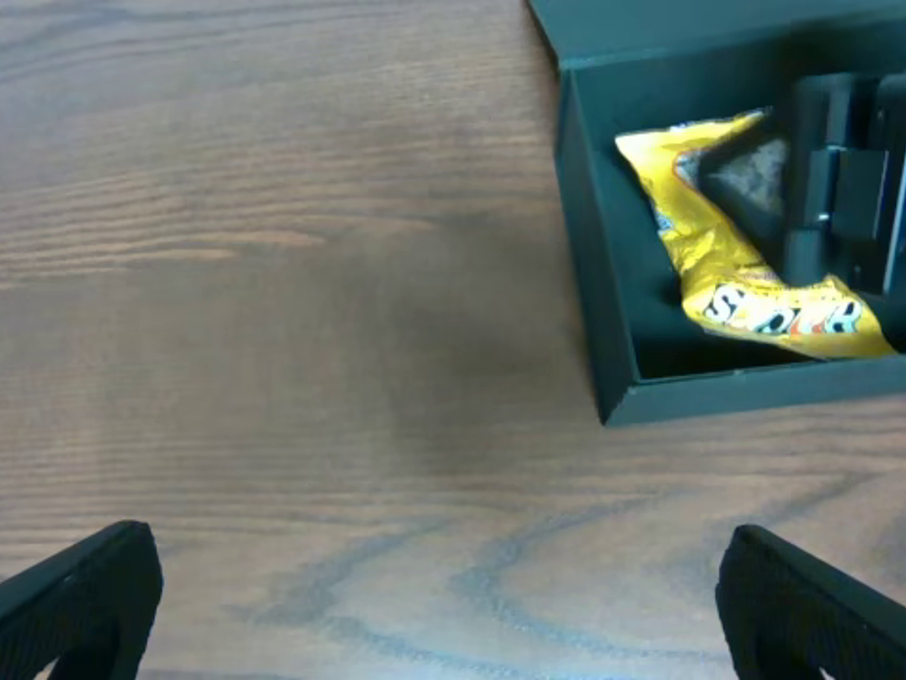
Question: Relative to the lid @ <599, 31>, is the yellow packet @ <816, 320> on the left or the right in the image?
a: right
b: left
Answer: a

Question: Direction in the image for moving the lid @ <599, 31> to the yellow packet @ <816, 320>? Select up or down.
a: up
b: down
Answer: b

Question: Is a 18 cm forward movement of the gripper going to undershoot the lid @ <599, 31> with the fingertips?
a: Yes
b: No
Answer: a

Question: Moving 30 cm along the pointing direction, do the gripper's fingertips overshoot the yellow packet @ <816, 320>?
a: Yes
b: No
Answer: a

